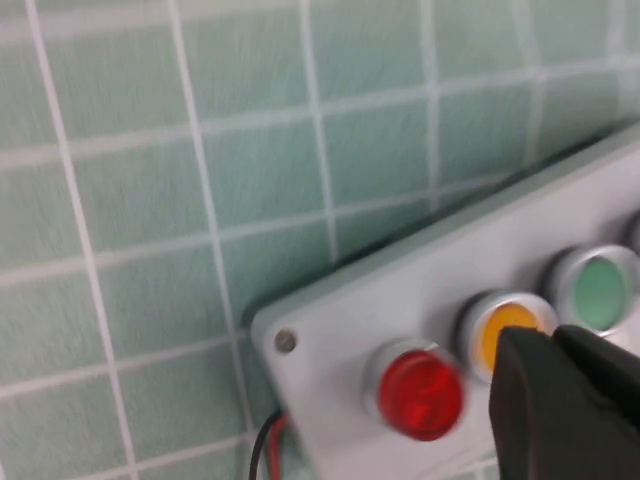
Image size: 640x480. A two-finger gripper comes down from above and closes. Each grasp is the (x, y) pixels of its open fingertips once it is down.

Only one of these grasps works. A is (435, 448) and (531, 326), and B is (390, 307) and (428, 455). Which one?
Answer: B

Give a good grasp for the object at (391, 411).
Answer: [[353, 446], [456, 324]]

